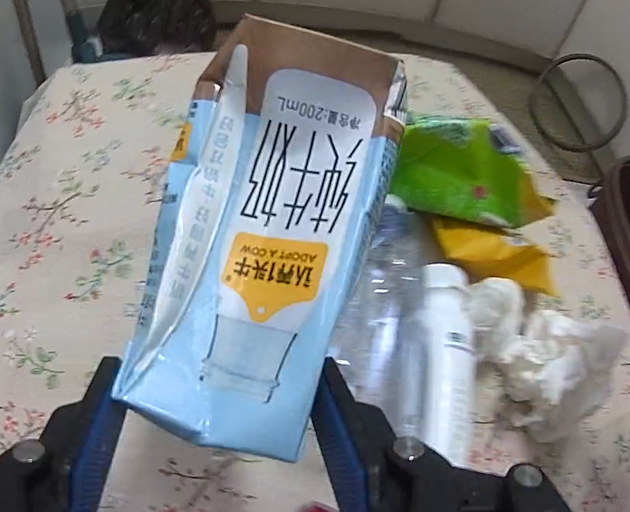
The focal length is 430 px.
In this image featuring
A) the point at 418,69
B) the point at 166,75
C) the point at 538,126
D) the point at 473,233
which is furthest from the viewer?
the point at 538,126

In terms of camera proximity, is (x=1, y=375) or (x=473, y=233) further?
(x=473, y=233)

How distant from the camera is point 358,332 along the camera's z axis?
0.26 metres

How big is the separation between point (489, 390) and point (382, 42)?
0.85 meters

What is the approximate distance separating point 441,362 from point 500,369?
0.273 feet

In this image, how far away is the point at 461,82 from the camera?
1.515ft

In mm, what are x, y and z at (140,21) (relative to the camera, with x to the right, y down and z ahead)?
(-258, -382, 569)

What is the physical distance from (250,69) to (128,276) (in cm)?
19.9

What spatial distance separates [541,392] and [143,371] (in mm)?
270

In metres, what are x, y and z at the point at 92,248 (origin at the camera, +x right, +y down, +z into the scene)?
(-0.150, -0.005, 0.264)

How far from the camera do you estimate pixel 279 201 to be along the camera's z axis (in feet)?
0.34

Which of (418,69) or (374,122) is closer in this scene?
(374,122)

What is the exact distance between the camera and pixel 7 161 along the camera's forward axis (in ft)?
0.93

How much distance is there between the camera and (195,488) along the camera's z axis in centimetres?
21.4

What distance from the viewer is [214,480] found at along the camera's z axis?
0.22 meters

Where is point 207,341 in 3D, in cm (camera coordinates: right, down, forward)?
(-2.4, 2.0, 9.4)

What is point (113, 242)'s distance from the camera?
0.27 meters

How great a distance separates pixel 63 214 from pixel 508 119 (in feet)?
3.06

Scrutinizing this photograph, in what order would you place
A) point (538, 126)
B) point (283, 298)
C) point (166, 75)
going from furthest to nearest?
point (538, 126) > point (166, 75) > point (283, 298)

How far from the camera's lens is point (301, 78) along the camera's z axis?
109 mm

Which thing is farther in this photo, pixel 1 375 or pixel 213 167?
pixel 1 375

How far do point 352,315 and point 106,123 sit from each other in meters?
0.25

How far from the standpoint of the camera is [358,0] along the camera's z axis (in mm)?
800
